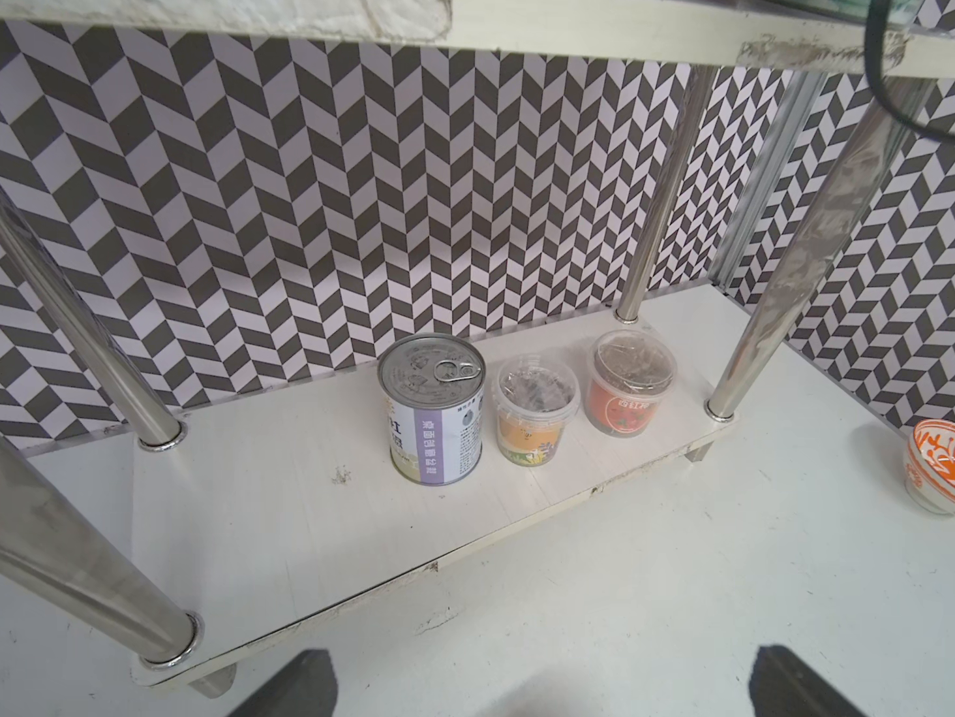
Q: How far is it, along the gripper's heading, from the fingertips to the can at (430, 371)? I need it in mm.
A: 223 mm
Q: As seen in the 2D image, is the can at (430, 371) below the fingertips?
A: no
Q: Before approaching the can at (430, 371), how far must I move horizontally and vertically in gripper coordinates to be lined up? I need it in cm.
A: left by 6 cm, then down by 3 cm
